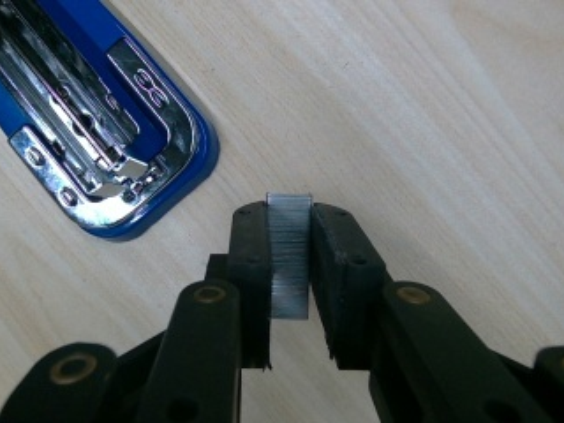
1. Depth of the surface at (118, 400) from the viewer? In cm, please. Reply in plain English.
From the lens, the surface at (118, 400) is about 5.7 cm away.
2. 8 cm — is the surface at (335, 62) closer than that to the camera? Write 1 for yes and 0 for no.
0
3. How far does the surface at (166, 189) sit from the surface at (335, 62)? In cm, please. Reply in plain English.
As the crow flies, the surface at (335, 62) to the surface at (166, 189) is 7.5 cm.
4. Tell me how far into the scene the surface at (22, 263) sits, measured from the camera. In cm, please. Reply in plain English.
The camera is separated from the surface at (22, 263) by 13.7 cm.
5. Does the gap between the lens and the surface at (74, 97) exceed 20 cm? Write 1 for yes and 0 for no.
0
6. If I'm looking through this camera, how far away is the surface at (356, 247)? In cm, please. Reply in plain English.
The camera is separated from the surface at (356, 247) by 8.0 cm.
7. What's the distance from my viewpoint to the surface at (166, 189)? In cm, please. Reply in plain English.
The range from the camera to the surface at (166, 189) is 12.6 cm.
